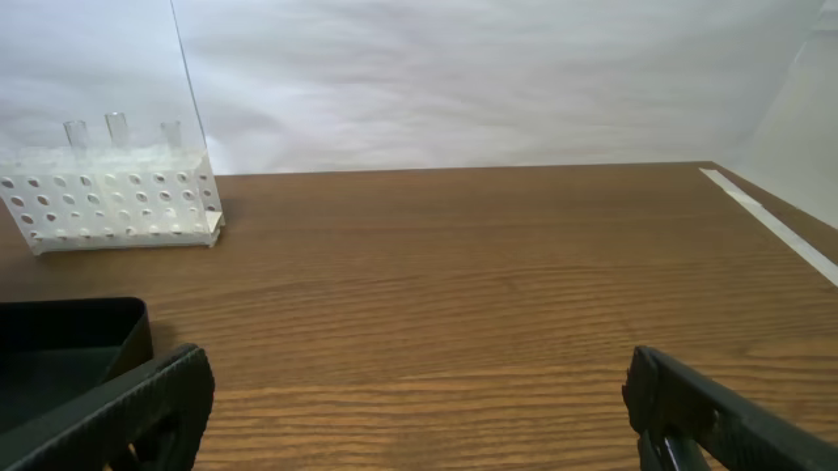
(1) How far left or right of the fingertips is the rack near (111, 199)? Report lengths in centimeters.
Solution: 31.7 left
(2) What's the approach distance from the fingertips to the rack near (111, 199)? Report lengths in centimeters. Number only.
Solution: 27.8
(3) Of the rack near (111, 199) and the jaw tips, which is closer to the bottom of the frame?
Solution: the jaw tips
